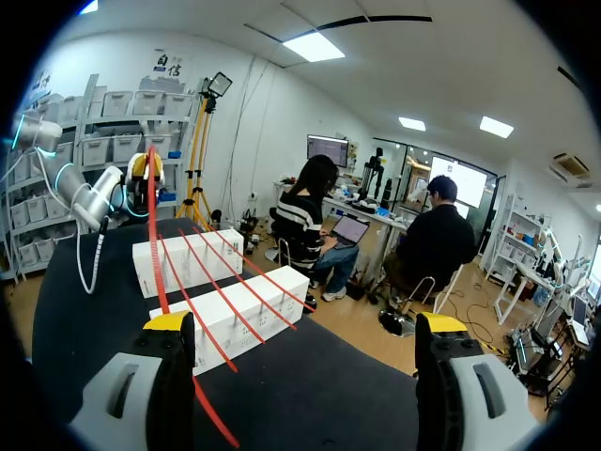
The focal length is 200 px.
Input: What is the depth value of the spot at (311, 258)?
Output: I'd say 120.5cm.
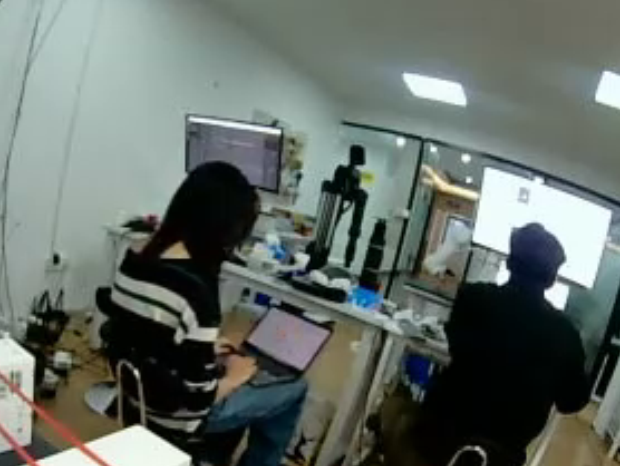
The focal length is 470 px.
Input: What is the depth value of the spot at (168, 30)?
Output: I'd say 327.7cm.
